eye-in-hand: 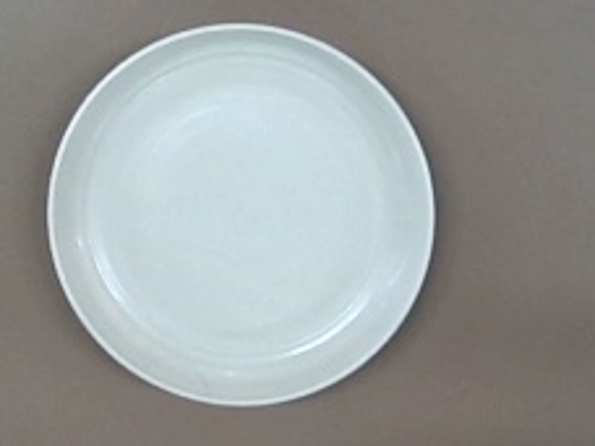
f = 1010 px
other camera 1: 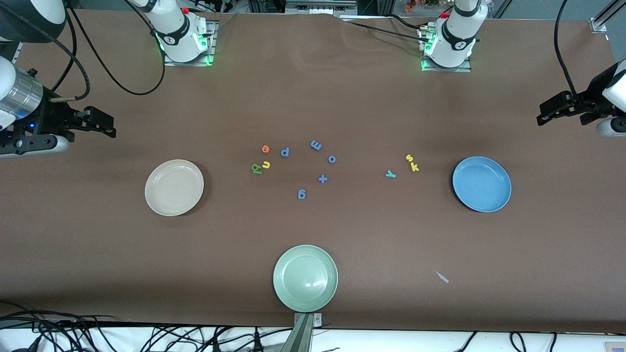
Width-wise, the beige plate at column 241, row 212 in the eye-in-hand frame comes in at 19.9 centimetres.
